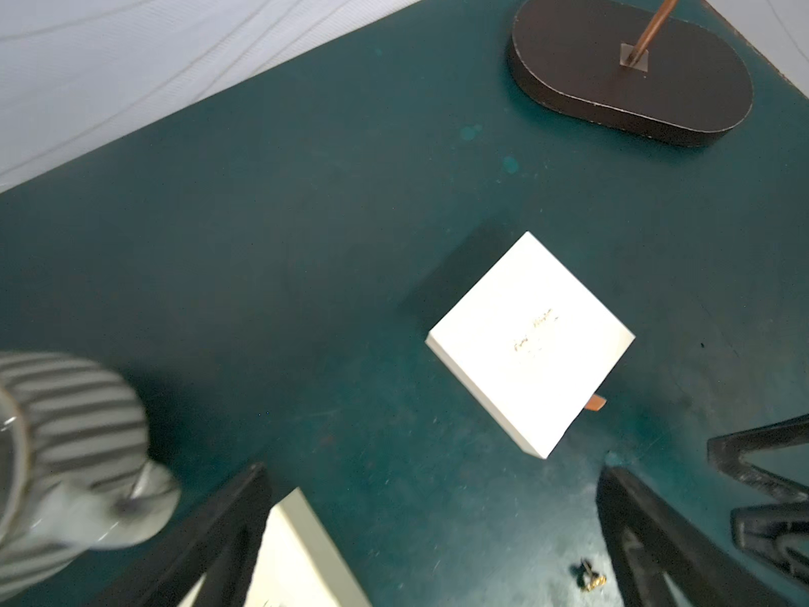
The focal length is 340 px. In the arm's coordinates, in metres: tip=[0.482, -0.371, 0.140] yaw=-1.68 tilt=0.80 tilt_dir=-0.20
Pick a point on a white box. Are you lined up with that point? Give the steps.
White box: at (528, 342)
Going straight down, the gripper lands at: (420, 450)
Error right in the image ≈ 0.060 m
Error up in the image ≈ 0.057 m
Image right, in the arm's axes = (cos(yaw), sin(yaw)) = (cos(-1.68), sin(-1.68)) = (-0.109, -0.994)
Image up, in the arm's axes = (-sin(yaw), cos(yaw)) = (0.994, -0.109)
Move = error right × image right + error up × image up = 0.060 × (-0.109, -0.994) + 0.057 × (0.994, -0.109) = (0.050, -0.066) m
Goal = tip + move = (0.482, -0.371) + (0.050, -0.066) = (0.532, -0.437) m
Distance to move = √(0.050² + (-0.066)²) = 0.083 m
Lined up (within 0.02 m)? 0.083 ≥ 0.02, so no
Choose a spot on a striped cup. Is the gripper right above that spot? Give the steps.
Striped cup: at (45, 447)
Going straight down, the gripper lands at: (420, 450)
Error right in the image ≈ -0.162 m
Error up in the image ≈ 0.006 m
Image right, in the arm's axes = (cos(yaw), sin(yaw)) = (cos(-1.68), sin(-1.68)) = (-0.109, -0.994)
Image up, in the arm's axes = (-sin(yaw), cos(yaw)) = (0.994, -0.109)
Move = error right × image right + error up × image up = -0.162 × (-0.109, -0.994) + 0.006 × (0.994, -0.109) = (0.024, 0.160) m
Goal = tip + move = (0.482, -0.371) + (0.024, 0.160) = (0.506, -0.211) m
Distance to move = √(0.024² + 0.160²) = 0.162 m
Lined up (within 0.02 m)? 0.162 ≥ 0.02, so no
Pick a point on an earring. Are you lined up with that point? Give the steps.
Earring: at (591, 578)
Going straight down, the gripper lands at: (420, 450)
Error right in the image ≈ 0.102 m
Error up in the image ≈ -0.067 m
Image right, in the arm's axes = (cos(yaw), sin(yaw)) = (cos(-1.68), sin(-1.68)) = (-0.109, -0.994)
Image up, in the arm's axes = (-sin(yaw), cos(yaw)) = (0.994, -0.109)
Move = error right × image right + error up × image up = 0.102 × (-0.109, -0.994) + (-0.067) × (0.994, -0.109) = (-0.078, -0.094) m
Goal = tip + move = (0.482, -0.371) + (-0.078, -0.094) = (0.404, -0.465) m
Distance to move = √((-0.078)² + (-0.094)²) = 0.122 m
Lined up (within 0.02 m)? 0.122 ≥ 0.02, so no
